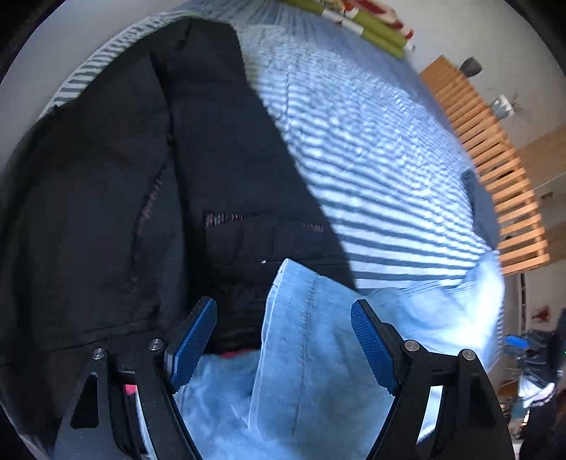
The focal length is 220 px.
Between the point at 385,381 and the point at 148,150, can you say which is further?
the point at 148,150

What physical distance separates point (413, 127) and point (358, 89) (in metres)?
0.218

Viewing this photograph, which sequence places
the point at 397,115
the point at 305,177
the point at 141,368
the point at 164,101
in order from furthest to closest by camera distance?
1. the point at 397,115
2. the point at 305,177
3. the point at 164,101
4. the point at 141,368

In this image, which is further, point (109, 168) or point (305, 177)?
point (305, 177)

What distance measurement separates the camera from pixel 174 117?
20.0cm

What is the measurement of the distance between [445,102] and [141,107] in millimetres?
1480

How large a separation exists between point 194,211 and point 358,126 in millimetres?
384

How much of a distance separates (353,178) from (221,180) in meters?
0.227

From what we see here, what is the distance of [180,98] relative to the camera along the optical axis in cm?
20.8

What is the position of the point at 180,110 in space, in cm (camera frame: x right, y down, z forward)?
(-12.1, -15.4, 20.6)

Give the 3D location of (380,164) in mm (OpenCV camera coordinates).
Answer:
(195, -150, 386)

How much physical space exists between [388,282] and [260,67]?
19.36 inches

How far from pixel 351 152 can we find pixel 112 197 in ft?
1.221

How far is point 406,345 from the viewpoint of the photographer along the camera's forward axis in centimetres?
6.6

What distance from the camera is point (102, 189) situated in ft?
0.455

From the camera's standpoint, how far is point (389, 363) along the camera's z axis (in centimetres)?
6.2

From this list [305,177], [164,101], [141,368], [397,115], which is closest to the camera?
[141,368]

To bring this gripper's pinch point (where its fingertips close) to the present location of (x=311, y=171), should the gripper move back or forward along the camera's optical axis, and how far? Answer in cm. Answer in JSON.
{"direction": "forward", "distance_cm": 18.9}

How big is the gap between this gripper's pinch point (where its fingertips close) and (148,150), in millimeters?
186

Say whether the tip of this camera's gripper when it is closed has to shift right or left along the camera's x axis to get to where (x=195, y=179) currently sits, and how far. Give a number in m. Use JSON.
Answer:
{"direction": "left", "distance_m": 0.088}

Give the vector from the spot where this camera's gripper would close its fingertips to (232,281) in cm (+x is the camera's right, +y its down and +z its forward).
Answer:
(-4.7, 0.5, 7.3)

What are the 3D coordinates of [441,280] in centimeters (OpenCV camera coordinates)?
(34.8, 8.9, 38.0)

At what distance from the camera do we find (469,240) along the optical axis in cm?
47.8

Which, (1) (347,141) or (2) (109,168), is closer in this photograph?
(2) (109,168)

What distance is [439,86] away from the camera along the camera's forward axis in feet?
2.781

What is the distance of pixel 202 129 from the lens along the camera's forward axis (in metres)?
0.220

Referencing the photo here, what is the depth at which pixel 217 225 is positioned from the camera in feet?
0.681
